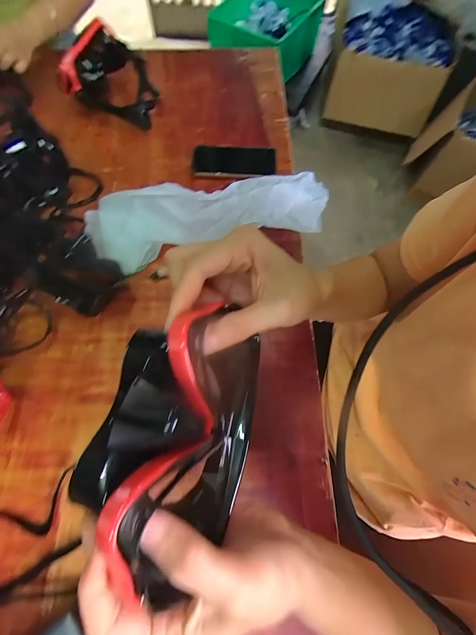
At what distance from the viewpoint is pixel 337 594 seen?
0.177 meters

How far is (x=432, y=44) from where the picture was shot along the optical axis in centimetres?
137.3

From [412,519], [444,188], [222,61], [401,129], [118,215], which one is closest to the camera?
[412,519]

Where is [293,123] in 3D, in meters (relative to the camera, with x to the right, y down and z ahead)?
(0.312, -1.092, 1.583)

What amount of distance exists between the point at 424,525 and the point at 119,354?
44.9 centimetres

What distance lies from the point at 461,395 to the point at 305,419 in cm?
17.7

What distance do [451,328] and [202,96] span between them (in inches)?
27.11

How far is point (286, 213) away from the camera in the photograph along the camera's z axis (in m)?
0.471

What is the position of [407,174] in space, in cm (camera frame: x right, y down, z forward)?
(77.9, -65.8, 128.5)

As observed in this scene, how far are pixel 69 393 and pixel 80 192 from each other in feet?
1.183

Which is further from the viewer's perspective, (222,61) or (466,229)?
(222,61)

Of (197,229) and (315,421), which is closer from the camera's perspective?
(315,421)

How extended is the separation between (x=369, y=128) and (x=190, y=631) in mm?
1958

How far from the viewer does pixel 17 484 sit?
12.93 inches

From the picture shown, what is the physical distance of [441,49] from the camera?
1377 mm

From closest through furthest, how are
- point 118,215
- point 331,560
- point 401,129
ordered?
point 331,560, point 118,215, point 401,129

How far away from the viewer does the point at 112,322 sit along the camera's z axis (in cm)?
40.7

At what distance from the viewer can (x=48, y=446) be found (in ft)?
1.136

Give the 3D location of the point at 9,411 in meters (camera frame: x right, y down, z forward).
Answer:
(-0.303, 0.125, 0.361)

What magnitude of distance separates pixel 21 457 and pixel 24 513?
6.3 centimetres

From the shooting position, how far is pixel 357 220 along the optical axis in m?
1.427

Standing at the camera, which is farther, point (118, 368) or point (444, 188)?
point (444, 188)

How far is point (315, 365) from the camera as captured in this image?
38.6 cm
